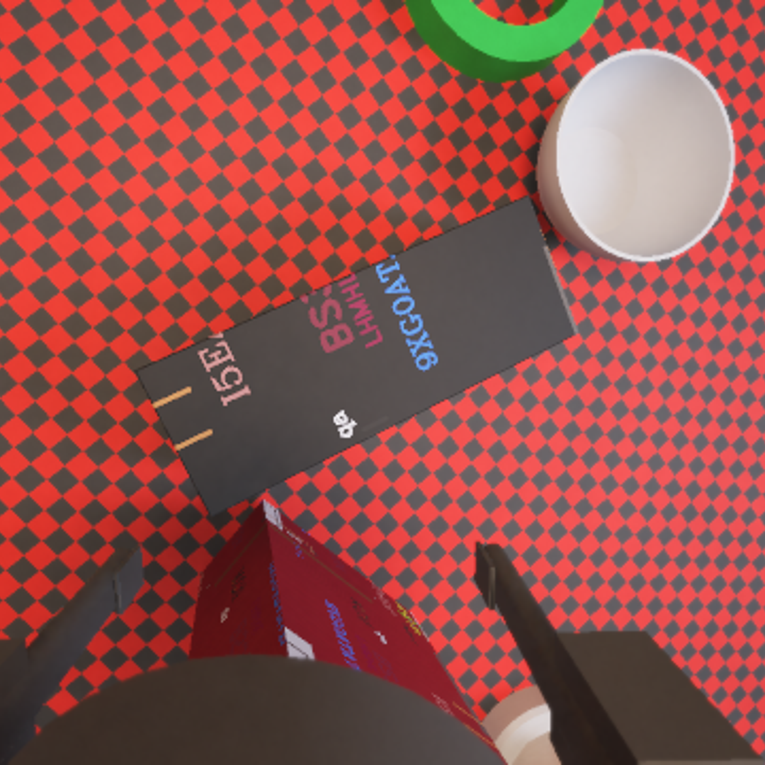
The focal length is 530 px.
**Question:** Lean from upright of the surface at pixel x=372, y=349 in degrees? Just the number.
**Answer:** 90

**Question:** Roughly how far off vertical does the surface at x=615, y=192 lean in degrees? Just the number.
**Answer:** 90

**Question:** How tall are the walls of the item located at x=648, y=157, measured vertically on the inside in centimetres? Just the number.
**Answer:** 4.3

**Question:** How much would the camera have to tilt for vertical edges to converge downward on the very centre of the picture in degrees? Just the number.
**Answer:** 16

